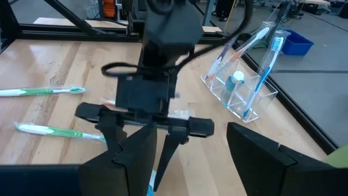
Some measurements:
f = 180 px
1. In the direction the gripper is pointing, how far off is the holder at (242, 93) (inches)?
Approximately 11.3 in
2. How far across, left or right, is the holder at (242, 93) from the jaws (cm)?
Right by 14.5 cm
